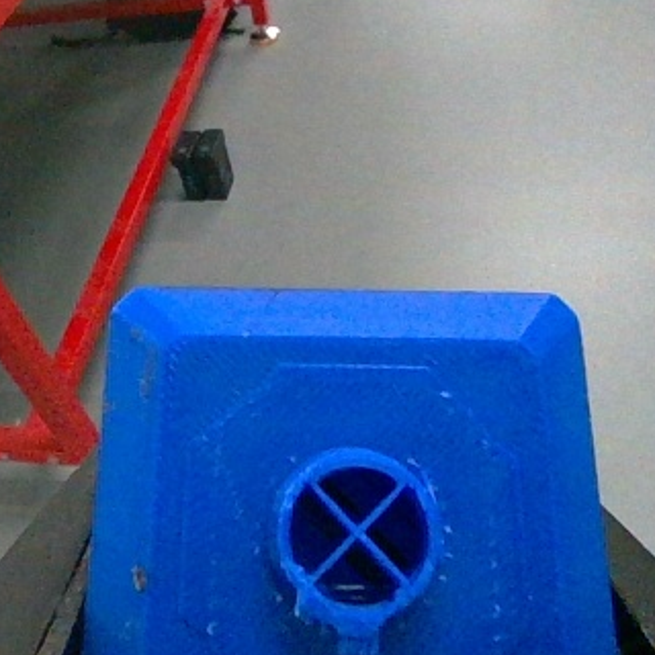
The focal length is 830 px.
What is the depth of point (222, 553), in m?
0.07
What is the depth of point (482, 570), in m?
0.07
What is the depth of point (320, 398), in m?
0.07
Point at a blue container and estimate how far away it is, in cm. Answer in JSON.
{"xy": [351, 520], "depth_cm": 6.7}
